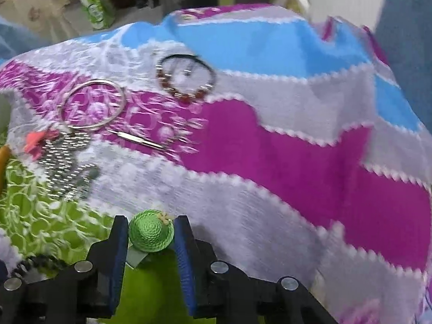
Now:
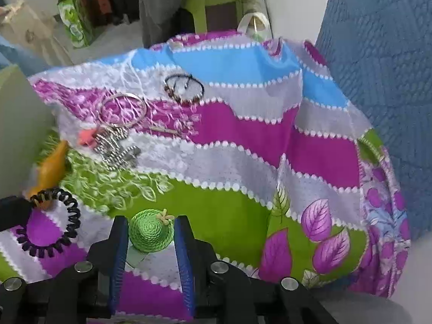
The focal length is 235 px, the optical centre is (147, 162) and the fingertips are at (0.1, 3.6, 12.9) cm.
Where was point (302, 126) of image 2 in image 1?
[363, 157]
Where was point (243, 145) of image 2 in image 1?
[268, 185]
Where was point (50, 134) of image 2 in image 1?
[3, 132]
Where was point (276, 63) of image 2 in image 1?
[329, 49]
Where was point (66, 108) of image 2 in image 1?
[24, 99]
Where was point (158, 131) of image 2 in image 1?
[133, 142]
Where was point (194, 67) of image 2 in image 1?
[206, 46]
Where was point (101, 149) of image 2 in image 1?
[46, 163]
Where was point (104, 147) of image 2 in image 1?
[51, 160]
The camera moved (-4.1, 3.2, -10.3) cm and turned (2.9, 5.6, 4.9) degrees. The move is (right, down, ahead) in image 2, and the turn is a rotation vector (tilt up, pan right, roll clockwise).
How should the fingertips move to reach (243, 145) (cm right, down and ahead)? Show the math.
Same point in image 1: (268, 185)
Lens distortion: large, but it mostly cancels out here
Without the rotation = (268, 185) rotated by (-2.9, -5.6, -4.9) degrees = (243, 187)
Parallax in y = 187 - 145 = 42 px
Pixels from centre = 187 - 162 = 25 px
Depth = (focal length · move down - pixels from centre · move ahead) / parallax = (235 · 3.2 - 25 · (-10.3)) / 42 = (752 - (-257.5)) / 42 = 1009.5 / 42 = 24.0 cm
Right of the camera ≈ 10.4 cm
Down from the camera ≈ -1.9 cm
From the fingertips = (right, down, depth) - fingertips = (10.4, -1.9, 24.0) - (0.1, 3.6, 12.9) = (10.3, -5.5, 11.1) cm
Between the fingers? no
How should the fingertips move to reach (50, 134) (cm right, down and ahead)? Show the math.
Same point in image 1: (3, 132)
Lens distortion: too large to triangulate
Depth ≈ 30.6 cm
Right of the camera ≈ -13.7 cm
Down from the camera ≈ -3.9 cm
From the fingertips = (right, down, depth) - fingertips = (-13.7, -3.9, 30.6) - (0.1, 3.6, 12.9) = (-13.8, -7.5, 17.7) cm
Between the fingers? no
